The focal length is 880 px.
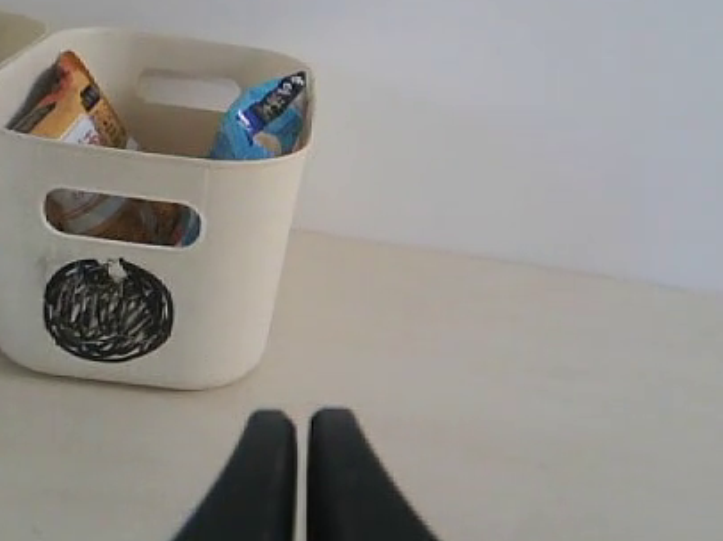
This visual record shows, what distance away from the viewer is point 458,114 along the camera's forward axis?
656 millimetres

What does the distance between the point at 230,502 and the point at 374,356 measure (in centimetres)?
46.3

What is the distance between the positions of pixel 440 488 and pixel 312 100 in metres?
0.245

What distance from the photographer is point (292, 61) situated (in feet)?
2.034

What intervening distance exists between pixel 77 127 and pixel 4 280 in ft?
0.337

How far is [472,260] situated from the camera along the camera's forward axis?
2.313 feet

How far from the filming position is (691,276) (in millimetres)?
713

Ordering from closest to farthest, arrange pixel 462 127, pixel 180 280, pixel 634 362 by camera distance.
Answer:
pixel 180 280 < pixel 634 362 < pixel 462 127

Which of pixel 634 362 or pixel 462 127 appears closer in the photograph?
pixel 634 362

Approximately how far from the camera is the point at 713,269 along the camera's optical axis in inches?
27.93

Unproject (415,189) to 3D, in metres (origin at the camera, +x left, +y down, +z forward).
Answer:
(-0.042, -0.063, 0.686)

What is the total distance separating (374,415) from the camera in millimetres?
496

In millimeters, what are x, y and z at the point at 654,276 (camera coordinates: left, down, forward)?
(-232, 4, 715)

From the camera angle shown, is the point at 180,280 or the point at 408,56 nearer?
the point at 180,280

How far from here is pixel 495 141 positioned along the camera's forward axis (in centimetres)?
66.5

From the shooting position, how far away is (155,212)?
50.5 centimetres

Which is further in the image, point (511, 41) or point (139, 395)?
point (511, 41)

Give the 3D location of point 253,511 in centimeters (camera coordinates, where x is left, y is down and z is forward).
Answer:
(1.1, 2.4, 8.8)

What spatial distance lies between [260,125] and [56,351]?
0.172m

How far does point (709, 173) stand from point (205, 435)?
0.432 meters

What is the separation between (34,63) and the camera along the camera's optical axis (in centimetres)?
53.3

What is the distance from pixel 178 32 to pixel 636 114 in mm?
340

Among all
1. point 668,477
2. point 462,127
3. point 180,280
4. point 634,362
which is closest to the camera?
point 180,280
